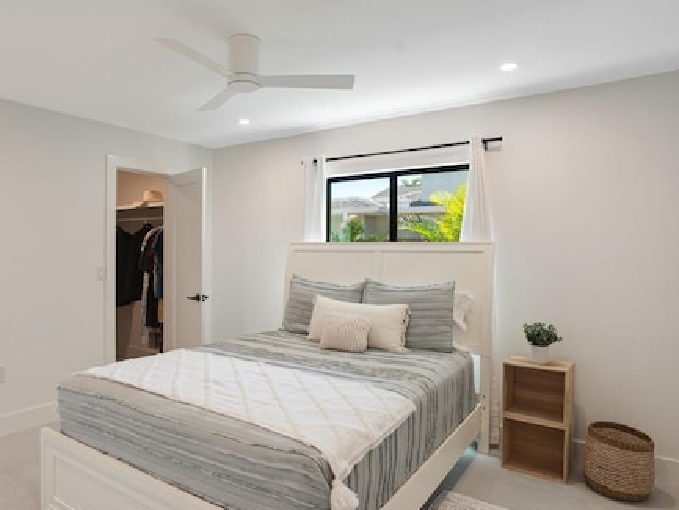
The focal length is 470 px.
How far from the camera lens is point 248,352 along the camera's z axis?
9.84 feet

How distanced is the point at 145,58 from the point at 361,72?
52.6 inches

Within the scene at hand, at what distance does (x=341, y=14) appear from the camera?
7.42ft

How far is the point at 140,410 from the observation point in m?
1.91

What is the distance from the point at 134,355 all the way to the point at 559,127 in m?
5.02

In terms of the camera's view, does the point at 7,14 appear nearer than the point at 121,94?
Yes

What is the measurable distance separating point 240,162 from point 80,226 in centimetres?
176

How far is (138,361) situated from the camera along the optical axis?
2546 mm

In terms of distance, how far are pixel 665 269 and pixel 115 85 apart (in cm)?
375

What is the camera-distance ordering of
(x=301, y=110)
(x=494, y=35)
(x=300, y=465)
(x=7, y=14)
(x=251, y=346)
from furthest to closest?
1. (x=301, y=110)
2. (x=251, y=346)
3. (x=494, y=35)
4. (x=7, y=14)
5. (x=300, y=465)

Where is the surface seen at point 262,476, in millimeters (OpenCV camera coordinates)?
(-268, 755, 1571)

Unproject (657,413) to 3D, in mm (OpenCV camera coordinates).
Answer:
(1938, 978, 3126)

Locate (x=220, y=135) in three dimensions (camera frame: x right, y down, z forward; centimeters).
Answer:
(-121, -119, 454)

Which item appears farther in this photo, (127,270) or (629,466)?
(127,270)

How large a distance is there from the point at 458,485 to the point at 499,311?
127cm

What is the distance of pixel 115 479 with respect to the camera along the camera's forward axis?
190 cm

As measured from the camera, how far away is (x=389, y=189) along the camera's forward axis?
4145 millimetres

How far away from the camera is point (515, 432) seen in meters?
3.25

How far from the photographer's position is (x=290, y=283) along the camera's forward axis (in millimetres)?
4005

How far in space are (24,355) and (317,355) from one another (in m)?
2.34

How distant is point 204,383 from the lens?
2.20 m

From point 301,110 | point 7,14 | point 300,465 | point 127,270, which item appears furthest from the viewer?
point 127,270
